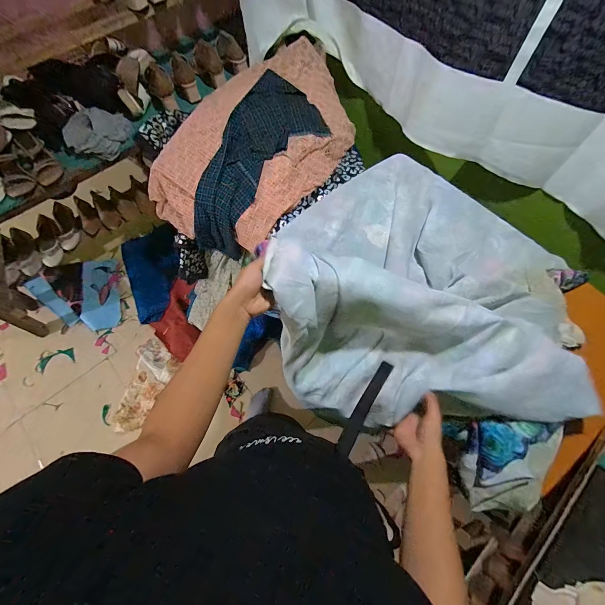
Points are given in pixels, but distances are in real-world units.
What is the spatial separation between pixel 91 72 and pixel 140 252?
2.465 ft

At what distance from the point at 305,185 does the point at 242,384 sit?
0.86 metres

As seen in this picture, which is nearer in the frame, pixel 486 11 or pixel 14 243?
pixel 486 11

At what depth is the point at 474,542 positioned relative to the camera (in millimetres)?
1087

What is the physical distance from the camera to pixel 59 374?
4.493 feet

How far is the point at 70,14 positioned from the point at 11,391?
152.6 centimetres

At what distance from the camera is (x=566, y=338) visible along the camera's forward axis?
63.3 cm

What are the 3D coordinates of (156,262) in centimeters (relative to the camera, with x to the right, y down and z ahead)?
(-72.0, -19.7, 148.4)

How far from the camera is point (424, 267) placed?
2.271 ft

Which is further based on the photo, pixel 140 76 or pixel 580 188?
pixel 140 76

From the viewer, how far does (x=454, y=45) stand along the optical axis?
2.581ft

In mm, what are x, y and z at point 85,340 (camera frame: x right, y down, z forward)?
(-1020, 178, 1415)

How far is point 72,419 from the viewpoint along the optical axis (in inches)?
53.51

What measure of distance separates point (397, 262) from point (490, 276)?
22.4 cm

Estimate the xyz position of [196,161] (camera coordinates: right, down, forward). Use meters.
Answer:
(-0.330, -0.437, 0.933)

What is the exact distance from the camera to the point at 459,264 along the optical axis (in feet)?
2.31

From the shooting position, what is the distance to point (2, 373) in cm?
141.8

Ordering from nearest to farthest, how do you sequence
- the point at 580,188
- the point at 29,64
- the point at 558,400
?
the point at 558,400 → the point at 580,188 → the point at 29,64

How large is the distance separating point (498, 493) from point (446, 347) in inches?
10.31

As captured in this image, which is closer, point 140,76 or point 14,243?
point 140,76

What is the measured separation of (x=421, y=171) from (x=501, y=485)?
74.5 cm

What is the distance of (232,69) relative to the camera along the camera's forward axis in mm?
1168

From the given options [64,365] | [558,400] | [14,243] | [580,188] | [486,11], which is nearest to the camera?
[558,400]
